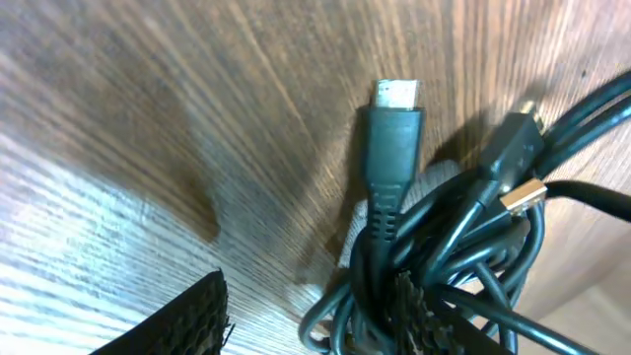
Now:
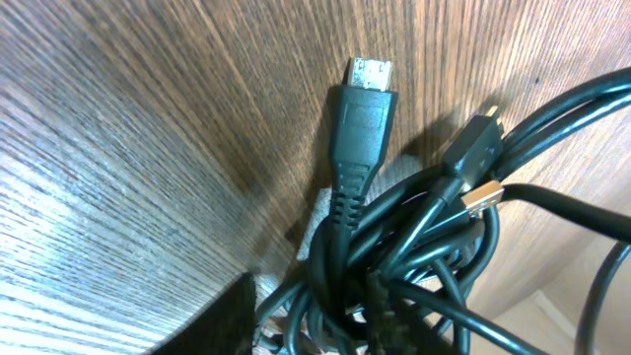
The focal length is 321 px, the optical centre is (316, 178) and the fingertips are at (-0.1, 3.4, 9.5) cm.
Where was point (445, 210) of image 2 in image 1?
[483, 213]
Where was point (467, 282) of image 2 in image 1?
[512, 282]
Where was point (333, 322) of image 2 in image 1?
[376, 328]
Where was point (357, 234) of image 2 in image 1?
[396, 242]
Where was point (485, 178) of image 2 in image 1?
[525, 177]
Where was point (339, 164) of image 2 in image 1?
[372, 183]
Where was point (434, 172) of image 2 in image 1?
[469, 175]
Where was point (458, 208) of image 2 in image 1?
[498, 210]
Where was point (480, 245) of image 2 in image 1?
[524, 244]
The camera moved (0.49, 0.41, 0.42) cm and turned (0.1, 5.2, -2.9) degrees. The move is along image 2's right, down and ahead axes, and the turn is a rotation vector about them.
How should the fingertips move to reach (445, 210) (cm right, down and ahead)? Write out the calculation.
In image 1: (483, 213)
Lens distortion: small
With the camera's turn undone = (483, 213) rotated by (-0.1, -5.2, 2.9) degrees = (446, 219)
Disparity in y = 219 - 210 = 9 px, too small to triangulate
Depth by eye ~ 10.4 cm
Right of the camera = (x - centre x) * depth / focal length = (445 - 316) * 10.4 / 321 = 4.2 cm
Down from the camera = (y - centre y) * depth / focal length = (210 - 178) * 10.4 / 321 = 1.0 cm
Offset = (right, down, depth) - fingertips = (4.2, 1.0, 10.4) - (-0.1, 3.4, 9.5) = (4.3, -2.4, 0.9) cm
Would the fingertips close on that exact spot? no
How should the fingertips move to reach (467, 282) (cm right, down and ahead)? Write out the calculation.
In image 1: (512, 282)
Lens distortion: small
With the camera's turn undone = (512, 282) rotated by (-0.1, -5.2, 2.9) degrees = (469, 286)
Disparity in y = 286 - 282 = 4 px, too small to triangulate
Depth by eye ~ 12.5 cm
Right of the camera = (x - centre x) * depth / focal length = (467 - 316) * 12.5 / 321 = 5.9 cm
Down from the camera = (y - centre y) * depth / focal length = (282 - 178) * 12.5 / 321 = 4.0 cm
Offset = (right, down, depth) - fingertips = (5.9, 4.0, 12.5) - (-0.1, 3.4, 9.5) = (6.0, 0.6, 3.0) cm
Would the fingertips close on that exact spot? no
